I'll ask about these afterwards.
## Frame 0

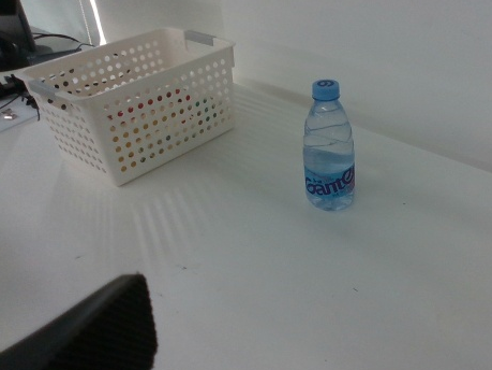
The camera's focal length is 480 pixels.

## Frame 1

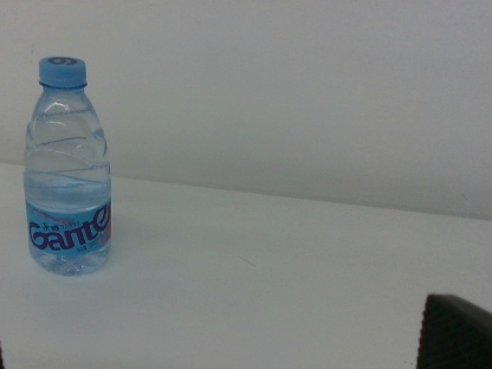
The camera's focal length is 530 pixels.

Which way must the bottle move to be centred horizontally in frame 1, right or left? Right.
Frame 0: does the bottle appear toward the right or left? Right.
